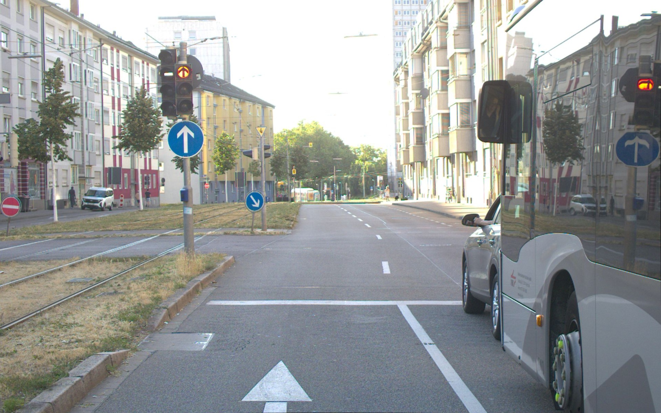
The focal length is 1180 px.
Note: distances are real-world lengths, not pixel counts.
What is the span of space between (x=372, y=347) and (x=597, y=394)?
5252mm

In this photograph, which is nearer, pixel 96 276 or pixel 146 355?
pixel 146 355

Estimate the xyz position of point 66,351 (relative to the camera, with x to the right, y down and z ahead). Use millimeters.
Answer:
(-2357, 1334, 10616)

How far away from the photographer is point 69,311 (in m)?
14.2

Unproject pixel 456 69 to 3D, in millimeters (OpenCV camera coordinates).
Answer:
(8159, -8392, 74939)

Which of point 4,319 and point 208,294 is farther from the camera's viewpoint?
point 208,294

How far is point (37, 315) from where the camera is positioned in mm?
14163

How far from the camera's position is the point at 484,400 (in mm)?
8622

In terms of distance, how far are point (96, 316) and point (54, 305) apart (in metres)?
2.14

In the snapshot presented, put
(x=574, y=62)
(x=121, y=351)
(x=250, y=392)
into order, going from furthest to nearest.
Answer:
(x=121, y=351), (x=250, y=392), (x=574, y=62)

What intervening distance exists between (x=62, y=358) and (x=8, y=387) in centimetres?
145

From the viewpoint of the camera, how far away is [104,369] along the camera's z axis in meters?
9.19

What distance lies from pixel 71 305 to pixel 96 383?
643 centimetres

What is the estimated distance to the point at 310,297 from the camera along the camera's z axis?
16.3m

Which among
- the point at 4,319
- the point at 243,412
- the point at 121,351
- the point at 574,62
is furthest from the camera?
the point at 4,319

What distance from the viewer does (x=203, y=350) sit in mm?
11585

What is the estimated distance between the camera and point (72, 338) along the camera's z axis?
1167 centimetres

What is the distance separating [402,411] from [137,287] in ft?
31.3

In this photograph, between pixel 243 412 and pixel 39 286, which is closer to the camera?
pixel 243 412

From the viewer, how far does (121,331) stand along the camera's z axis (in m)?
12.3

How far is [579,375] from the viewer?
652cm

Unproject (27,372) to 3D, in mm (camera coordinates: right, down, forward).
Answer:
(-2364, 1329, 9266)

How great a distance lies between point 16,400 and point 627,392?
4350 millimetres
